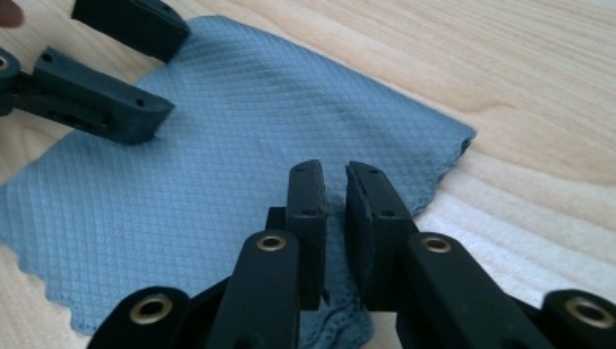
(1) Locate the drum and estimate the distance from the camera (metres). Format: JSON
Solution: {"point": null, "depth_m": null}
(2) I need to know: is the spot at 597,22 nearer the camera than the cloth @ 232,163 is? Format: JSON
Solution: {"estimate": false}
